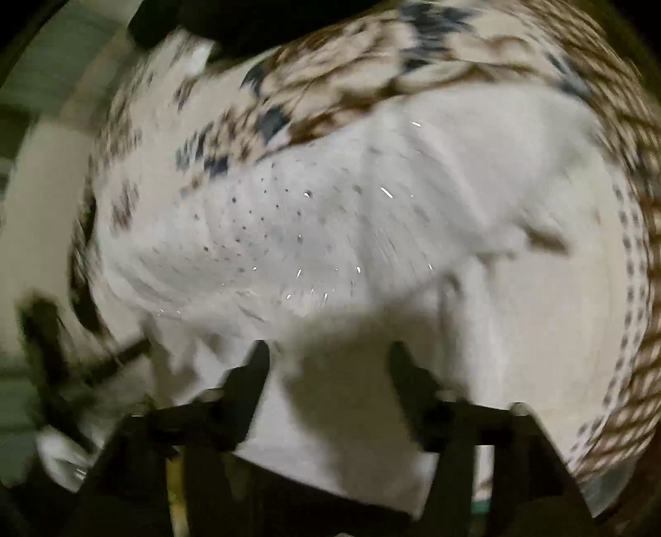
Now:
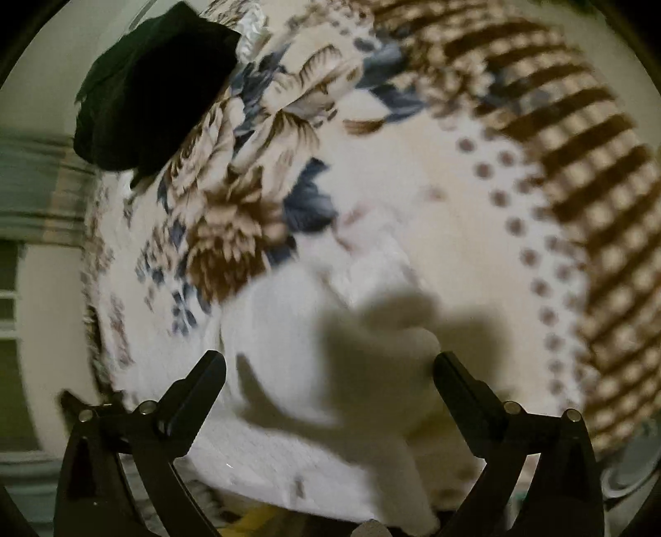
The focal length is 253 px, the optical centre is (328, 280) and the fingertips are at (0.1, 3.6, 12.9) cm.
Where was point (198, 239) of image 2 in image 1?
[312, 137]
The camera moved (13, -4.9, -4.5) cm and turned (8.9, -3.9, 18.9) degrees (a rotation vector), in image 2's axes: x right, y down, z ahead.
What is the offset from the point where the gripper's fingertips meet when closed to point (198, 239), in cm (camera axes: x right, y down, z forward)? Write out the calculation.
In image 1: (312, 137)
Lens distortion: too large to triangulate
Depth by eye ≈ 29.6 cm
Right of the camera ≈ -16.8 cm
Down from the camera ≈ -5.4 cm
From the fingertips = (right, down, depth) - fingertips = (-16.8, -5.4, 29.6) - (0.1, 3.6, 12.9) = (-16.9, -9.0, 16.7) cm
Would closing now pinch that exact spot? no
